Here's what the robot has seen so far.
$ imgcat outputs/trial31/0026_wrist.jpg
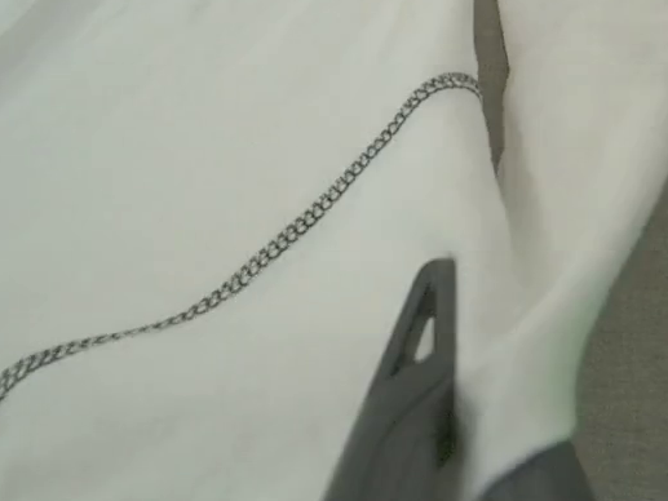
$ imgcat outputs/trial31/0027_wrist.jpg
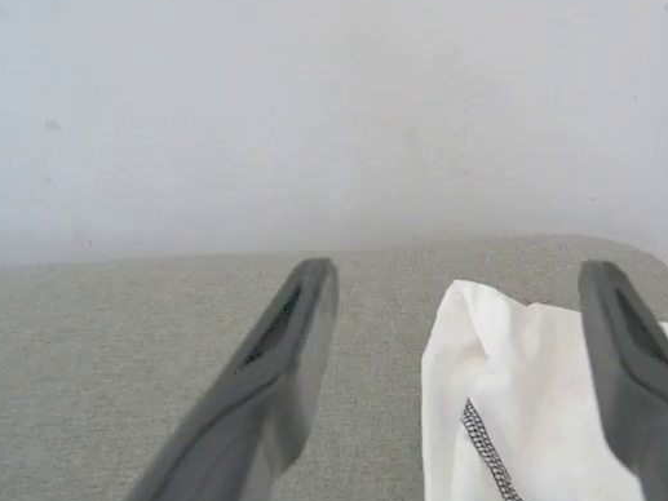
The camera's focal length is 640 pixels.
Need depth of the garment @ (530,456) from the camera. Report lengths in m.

0.259 m

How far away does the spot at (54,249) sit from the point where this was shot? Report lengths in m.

0.591 m

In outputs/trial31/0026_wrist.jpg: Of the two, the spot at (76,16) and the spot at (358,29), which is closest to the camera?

the spot at (358,29)

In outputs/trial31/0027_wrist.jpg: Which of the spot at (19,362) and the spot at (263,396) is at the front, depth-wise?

the spot at (263,396)

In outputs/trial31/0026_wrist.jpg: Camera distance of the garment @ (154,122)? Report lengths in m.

0.262 m

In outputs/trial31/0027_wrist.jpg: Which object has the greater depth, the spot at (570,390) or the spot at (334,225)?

the spot at (334,225)

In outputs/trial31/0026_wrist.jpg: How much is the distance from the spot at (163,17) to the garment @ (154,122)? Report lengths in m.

0.069 m

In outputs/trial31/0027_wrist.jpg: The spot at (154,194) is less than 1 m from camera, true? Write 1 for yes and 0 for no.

1

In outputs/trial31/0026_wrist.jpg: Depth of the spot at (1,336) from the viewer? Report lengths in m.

0.225 m

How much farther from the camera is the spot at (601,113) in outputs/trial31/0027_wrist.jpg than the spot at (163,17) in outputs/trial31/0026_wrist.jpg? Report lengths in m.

0.187 m

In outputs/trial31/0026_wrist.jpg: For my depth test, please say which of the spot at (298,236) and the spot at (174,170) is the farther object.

the spot at (174,170)

